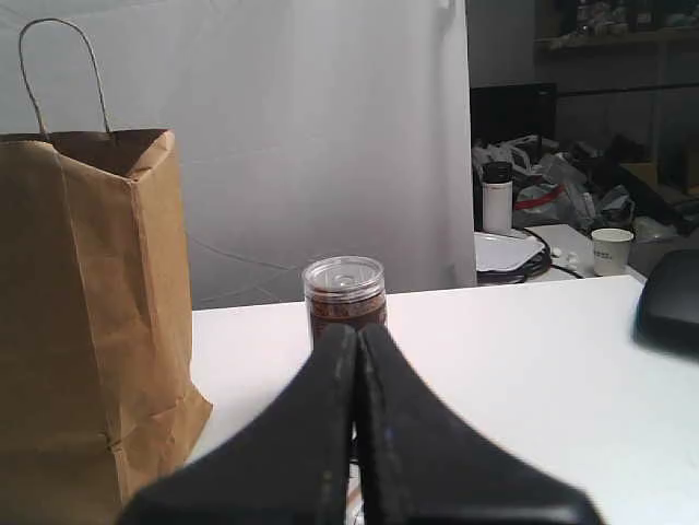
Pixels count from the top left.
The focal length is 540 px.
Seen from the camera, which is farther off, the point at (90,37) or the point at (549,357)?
point at (90,37)

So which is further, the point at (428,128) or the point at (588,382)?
point at (428,128)

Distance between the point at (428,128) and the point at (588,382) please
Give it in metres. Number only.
0.546

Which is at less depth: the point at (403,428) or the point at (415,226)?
point at (403,428)

